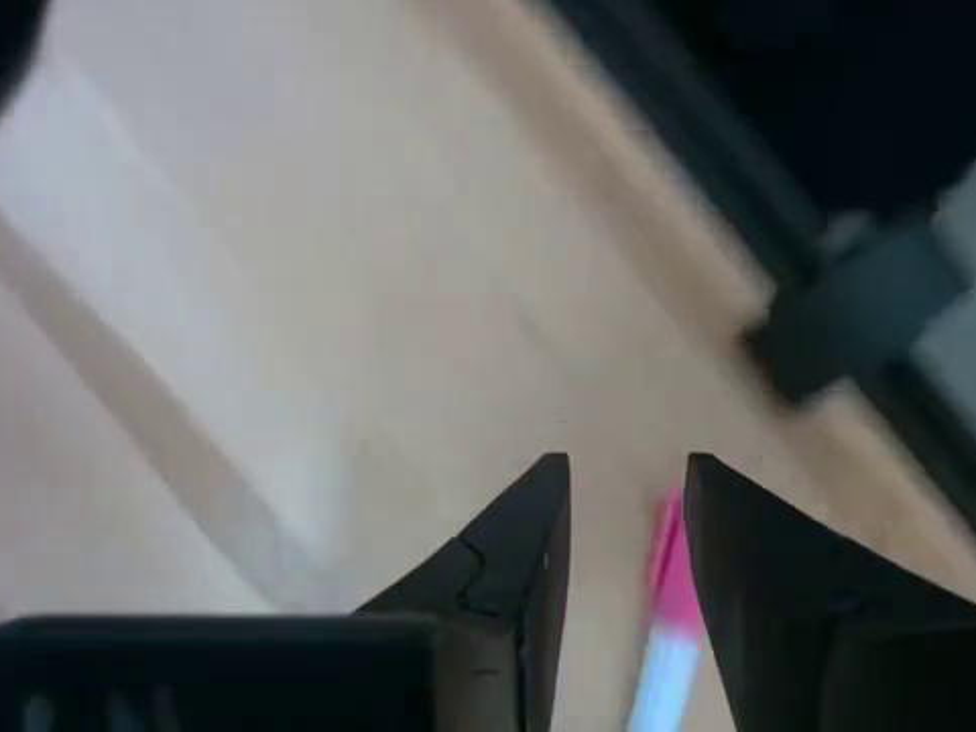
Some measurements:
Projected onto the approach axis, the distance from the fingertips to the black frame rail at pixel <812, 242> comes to 0.081 metres.
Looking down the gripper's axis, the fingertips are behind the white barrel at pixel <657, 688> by 0.029 metres.
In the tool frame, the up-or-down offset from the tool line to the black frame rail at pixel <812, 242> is 0.028 metres up.
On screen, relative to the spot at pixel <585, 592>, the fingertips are higher.
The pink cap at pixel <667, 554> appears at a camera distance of 0.164 metres.
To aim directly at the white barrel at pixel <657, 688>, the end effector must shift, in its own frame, down.
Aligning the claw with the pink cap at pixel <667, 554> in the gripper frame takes 0.014 metres to the right and 0.043 metres down.
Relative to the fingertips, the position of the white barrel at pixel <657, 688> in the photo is lower.
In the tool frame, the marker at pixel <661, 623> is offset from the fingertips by 0.012 metres to the right, 0.059 metres down and 0.036 metres forward.
